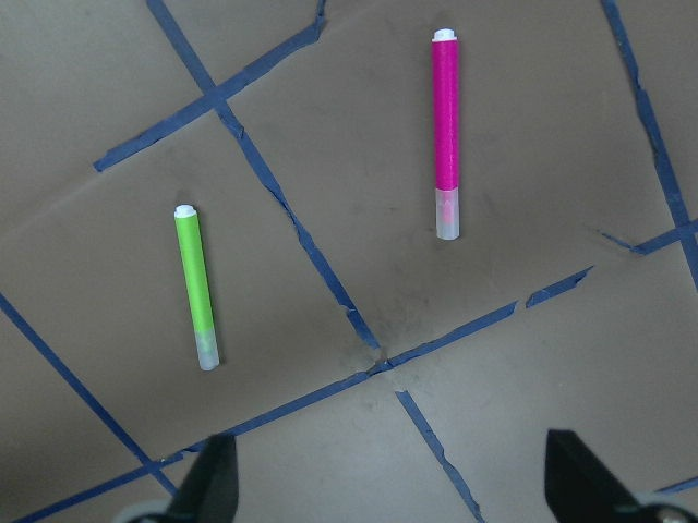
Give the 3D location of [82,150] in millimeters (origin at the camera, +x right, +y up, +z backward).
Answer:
(-188, 74, -347)

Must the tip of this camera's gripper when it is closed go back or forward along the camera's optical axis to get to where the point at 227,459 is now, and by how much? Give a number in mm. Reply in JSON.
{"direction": "back", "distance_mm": 27}

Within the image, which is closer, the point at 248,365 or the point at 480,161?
the point at 480,161

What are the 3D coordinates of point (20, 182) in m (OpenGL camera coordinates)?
(-0.239, 0.054, -0.357)

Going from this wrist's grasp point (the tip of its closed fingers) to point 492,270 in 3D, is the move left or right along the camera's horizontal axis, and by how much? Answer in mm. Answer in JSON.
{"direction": "right", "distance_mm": 90}

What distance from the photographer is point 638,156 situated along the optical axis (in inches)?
13.17

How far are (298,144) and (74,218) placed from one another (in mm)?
174

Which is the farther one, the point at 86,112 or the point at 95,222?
the point at 95,222

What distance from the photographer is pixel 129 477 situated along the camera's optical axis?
46.2cm

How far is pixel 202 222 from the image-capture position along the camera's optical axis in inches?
14.33

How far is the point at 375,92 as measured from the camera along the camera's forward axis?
32.6cm

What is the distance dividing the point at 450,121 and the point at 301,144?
0.100 m

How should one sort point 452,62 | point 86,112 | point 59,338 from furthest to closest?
point 59,338 > point 86,112 > point 452,62

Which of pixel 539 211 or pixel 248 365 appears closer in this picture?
pixel 539 211

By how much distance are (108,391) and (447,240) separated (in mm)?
309

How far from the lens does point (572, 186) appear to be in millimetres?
344

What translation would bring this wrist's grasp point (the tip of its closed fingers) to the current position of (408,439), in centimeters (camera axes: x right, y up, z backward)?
(3.5, -9.6, -27.3)

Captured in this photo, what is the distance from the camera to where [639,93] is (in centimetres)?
32.0

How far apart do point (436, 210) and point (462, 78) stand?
0.088 meters

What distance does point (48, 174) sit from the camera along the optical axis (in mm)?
354

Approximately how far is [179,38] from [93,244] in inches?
6.43

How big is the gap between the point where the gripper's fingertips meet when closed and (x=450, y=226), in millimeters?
212

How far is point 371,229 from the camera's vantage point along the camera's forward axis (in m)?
0.362

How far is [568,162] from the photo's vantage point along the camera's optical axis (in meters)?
0.338

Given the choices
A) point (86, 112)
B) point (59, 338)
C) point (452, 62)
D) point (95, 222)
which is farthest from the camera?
point (59, 338)

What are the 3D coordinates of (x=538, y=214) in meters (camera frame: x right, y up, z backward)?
(0.128, 0.031, -0.353)

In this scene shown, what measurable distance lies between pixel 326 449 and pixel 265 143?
0.267 metres
